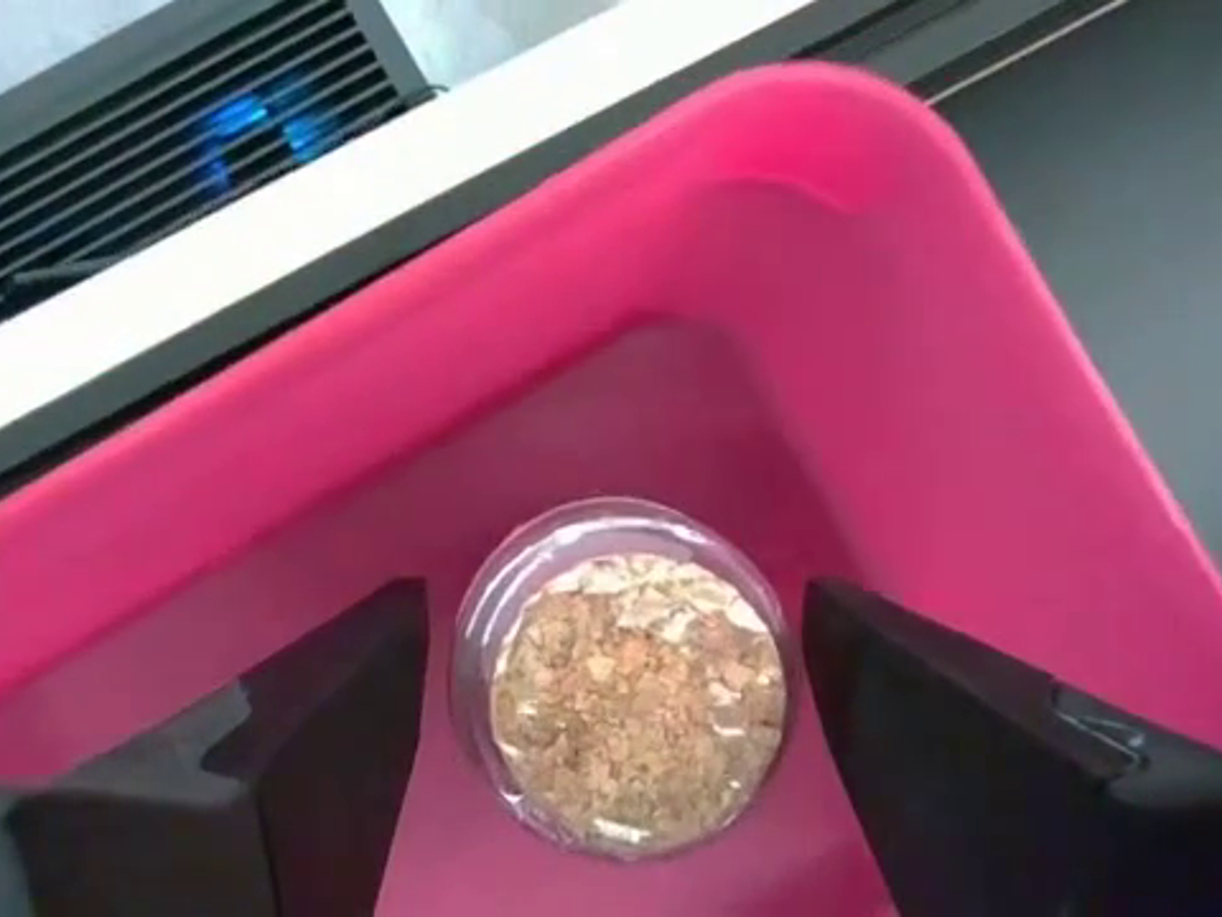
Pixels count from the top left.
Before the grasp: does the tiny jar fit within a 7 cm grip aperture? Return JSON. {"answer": true}
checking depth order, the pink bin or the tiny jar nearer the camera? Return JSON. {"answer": "tiny jar"}
